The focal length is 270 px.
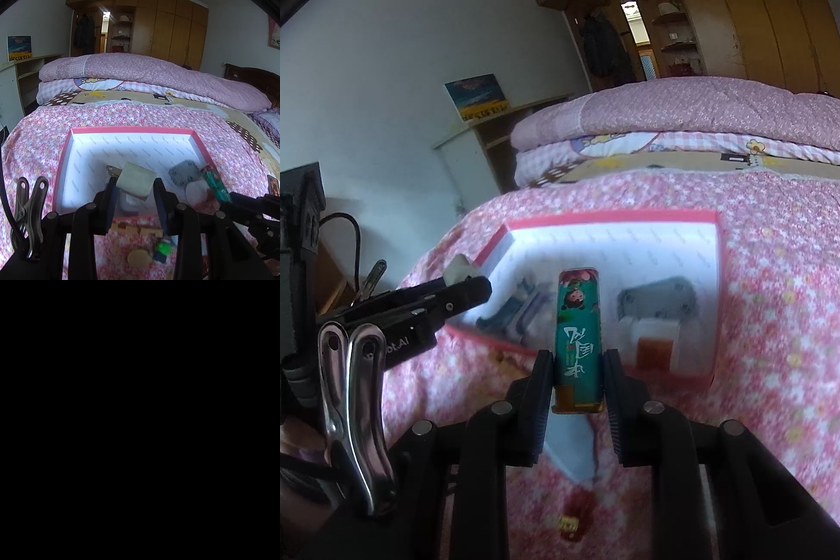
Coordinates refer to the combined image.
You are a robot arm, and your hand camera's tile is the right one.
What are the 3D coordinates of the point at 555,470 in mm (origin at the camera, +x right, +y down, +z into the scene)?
(-6, 139, 158)

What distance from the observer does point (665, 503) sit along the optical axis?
3.8 centimetres

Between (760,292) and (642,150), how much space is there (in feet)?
1.922

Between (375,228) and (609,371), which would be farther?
(375,228)

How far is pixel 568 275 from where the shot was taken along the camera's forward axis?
147 millimetres

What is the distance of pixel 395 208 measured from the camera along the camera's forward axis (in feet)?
4.016

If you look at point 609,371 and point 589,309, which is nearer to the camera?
point 609,371

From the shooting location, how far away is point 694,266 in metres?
0.230

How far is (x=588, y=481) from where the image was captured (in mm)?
145

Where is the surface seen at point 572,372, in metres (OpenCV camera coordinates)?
(0.005, 0.041, 0.112)

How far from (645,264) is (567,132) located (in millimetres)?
625

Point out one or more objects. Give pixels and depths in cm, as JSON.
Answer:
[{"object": "long green printed box", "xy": [579, 336], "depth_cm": 12.4}]

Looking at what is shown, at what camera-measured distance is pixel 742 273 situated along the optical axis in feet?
0.667

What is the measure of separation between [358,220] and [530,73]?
1936 millimetres

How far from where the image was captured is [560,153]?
759mm

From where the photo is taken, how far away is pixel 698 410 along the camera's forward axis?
0.492 ft

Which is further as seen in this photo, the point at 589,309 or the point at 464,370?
the point at 464,370

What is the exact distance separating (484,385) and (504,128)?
4.974 ft
